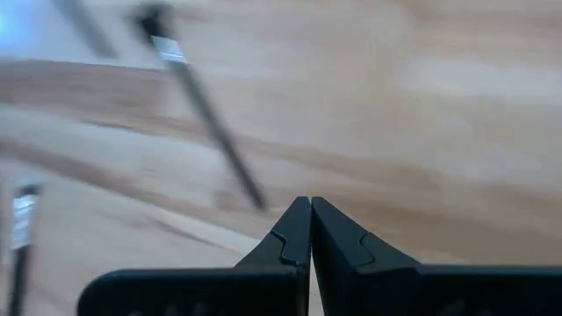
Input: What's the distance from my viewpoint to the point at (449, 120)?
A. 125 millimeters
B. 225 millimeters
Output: A
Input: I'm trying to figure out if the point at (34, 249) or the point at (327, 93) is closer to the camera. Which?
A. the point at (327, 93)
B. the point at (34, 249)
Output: A
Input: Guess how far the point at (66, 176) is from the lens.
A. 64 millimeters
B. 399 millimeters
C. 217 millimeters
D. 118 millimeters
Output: C
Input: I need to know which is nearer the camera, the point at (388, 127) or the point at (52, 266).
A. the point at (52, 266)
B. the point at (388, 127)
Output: B
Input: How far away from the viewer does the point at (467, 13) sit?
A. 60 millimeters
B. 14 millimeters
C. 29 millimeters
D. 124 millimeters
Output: D
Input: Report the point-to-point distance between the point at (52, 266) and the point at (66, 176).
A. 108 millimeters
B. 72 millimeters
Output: B
